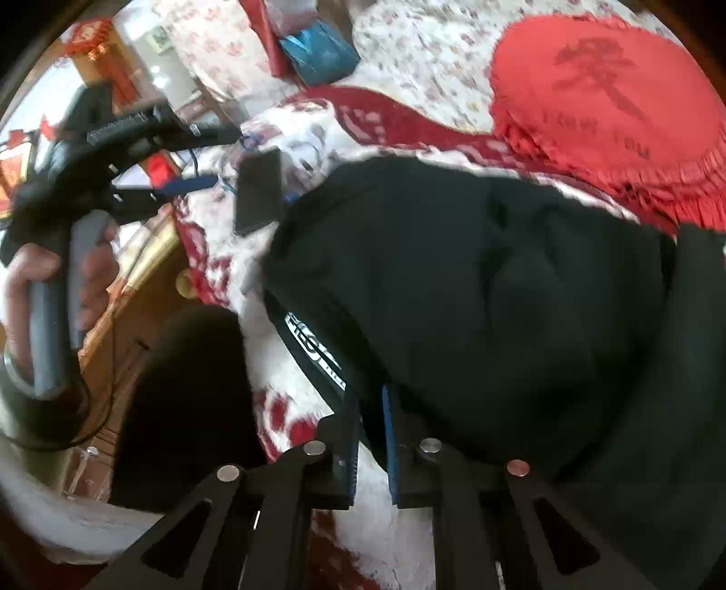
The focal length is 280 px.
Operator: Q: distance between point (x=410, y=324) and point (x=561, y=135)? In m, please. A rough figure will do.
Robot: 0.30 metres.
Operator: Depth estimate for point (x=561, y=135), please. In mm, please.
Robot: 198 millimetres.
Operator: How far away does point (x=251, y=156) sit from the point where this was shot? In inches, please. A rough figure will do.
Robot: 15 inches.
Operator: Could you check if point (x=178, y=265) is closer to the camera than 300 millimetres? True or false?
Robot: False.
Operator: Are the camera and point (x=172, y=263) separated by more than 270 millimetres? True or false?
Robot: True.
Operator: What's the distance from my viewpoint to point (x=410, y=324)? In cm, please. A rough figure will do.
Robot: 12 centimetres.
